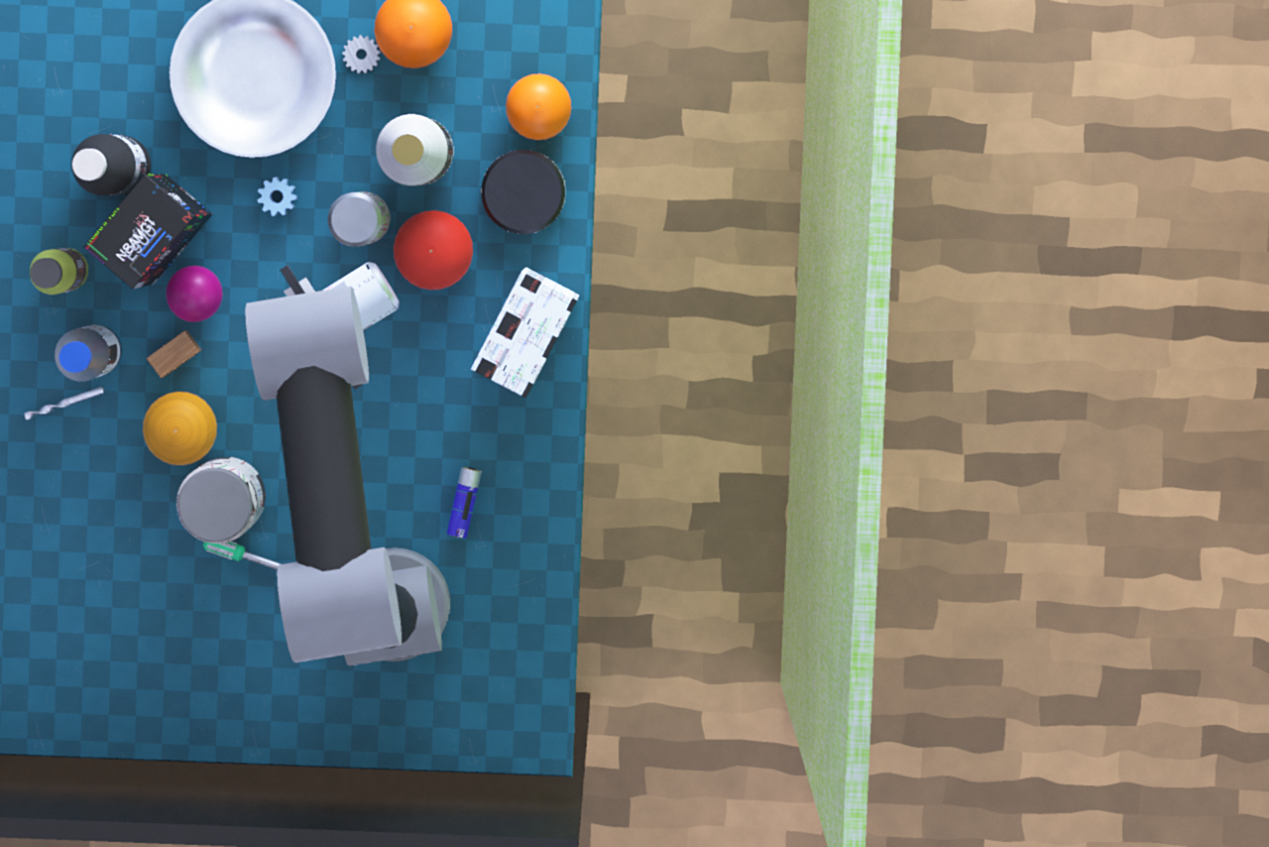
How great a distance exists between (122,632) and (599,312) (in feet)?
3.341

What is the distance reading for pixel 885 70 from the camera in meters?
3.256

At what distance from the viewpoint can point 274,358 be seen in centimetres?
321.4

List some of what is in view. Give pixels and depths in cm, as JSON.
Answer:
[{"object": "gear", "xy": [353, 51], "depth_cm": 375.5}, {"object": "block", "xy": [173, 354], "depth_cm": 376.2}]

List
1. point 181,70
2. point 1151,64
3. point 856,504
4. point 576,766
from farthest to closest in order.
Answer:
1. point 1151,64
2. point 576,766
3. point 181,70
4. point 856,504

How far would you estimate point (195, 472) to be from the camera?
3.692 metres

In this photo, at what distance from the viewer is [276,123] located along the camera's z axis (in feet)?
12.333

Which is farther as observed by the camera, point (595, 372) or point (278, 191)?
point (595, 372)

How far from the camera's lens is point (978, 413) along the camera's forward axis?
463.7 cm

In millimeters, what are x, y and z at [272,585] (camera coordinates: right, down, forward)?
(-371, 166, 3799)

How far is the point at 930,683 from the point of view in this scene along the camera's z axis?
466.0 cm

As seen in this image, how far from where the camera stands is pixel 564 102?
146.32 inches

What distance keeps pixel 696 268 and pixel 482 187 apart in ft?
3.003

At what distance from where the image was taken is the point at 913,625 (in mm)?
4655

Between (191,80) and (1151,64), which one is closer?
(191,80)

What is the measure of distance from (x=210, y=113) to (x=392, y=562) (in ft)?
1.607

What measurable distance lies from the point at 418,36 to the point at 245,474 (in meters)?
0.469

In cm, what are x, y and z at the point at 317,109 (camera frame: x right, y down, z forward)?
(-31.9, -31.6, 374.1)
